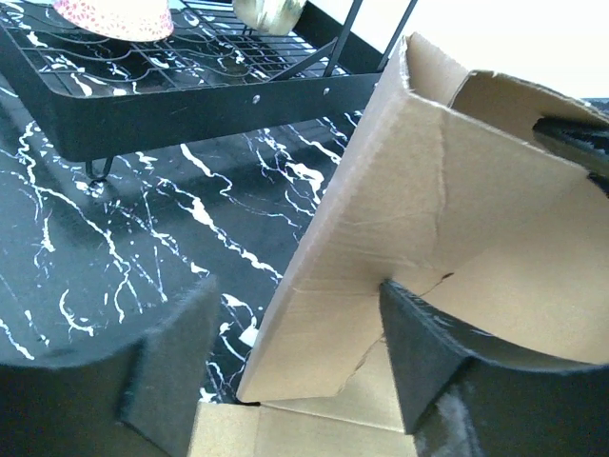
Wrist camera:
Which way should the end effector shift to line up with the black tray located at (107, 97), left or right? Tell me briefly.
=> Hmm, left.
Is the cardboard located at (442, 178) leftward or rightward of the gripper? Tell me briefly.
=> Easy: right.
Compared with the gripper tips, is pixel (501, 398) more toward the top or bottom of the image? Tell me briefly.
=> Pixel (501, 398) is closer to the bottom edge than the gripper tips.
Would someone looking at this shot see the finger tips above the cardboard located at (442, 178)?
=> No.
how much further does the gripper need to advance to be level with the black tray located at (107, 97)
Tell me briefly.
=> Approx. 13 cm.
